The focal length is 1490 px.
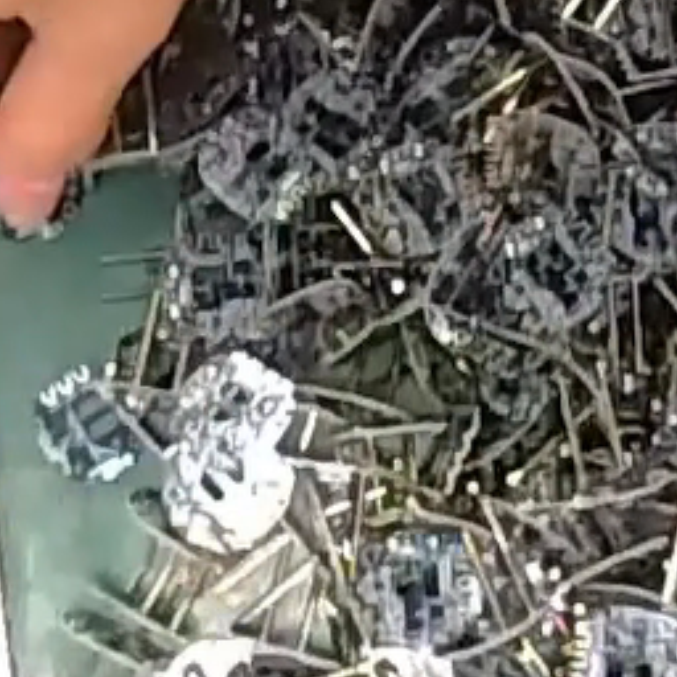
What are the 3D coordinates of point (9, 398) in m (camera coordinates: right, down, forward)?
(-0.071, 0.013, 0.322)

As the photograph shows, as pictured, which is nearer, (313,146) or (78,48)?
(78,48)

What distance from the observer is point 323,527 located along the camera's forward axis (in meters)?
0.298

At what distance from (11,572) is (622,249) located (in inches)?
5.64

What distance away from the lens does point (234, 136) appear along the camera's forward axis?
301 mm

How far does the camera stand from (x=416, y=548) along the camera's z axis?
29.7 cm

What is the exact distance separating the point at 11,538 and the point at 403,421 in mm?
87

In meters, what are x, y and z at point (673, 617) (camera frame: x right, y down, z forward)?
(0.063, 0.052, 0.288)

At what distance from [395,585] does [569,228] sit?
0.253ft

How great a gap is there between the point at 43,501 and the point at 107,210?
0.064m

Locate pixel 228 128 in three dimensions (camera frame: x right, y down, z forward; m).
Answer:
(-0.023, -0.043, 0.302)

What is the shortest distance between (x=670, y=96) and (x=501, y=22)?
0.039 m

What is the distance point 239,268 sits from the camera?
306 mm

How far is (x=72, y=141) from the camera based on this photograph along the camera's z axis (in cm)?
28.5

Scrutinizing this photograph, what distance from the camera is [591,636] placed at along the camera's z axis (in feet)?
0.950

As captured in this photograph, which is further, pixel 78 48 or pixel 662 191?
pixel 662 191

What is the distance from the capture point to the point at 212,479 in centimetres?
29.6

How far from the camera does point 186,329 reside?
11.93 inches

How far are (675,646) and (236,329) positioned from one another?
10.4cm

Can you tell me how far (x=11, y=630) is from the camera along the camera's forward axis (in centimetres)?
31.6
